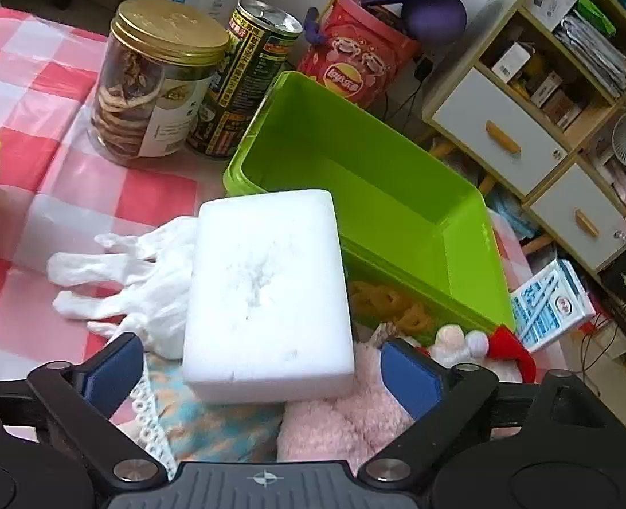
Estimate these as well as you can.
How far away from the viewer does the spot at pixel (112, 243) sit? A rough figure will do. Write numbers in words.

twenty-four centimetres

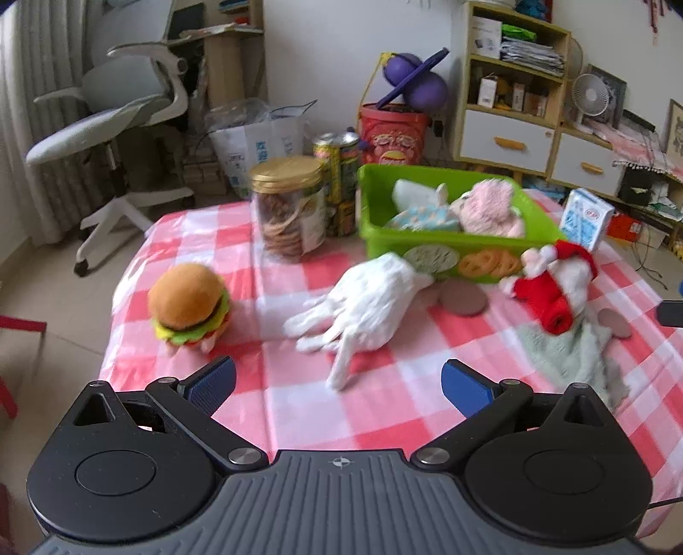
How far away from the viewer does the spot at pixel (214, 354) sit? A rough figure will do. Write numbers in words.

twenty-seven centimetres

